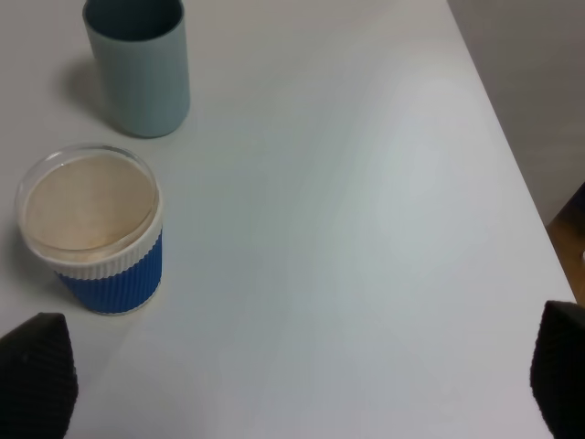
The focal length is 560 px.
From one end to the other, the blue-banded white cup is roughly 10.0 cm.
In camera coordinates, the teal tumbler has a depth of 38.1 cm.
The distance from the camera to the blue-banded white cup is 33.5 cm.
